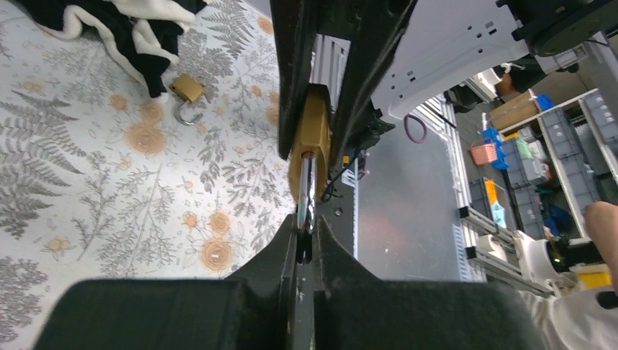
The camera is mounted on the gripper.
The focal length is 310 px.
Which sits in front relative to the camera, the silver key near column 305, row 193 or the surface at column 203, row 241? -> The silver key near column 305, row 193
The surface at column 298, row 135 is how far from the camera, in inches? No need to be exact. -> 5in
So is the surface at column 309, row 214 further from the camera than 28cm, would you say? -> No
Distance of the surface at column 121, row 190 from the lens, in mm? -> 355mm
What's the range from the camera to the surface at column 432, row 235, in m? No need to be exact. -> 0.72m
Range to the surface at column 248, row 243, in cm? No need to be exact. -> 43cm
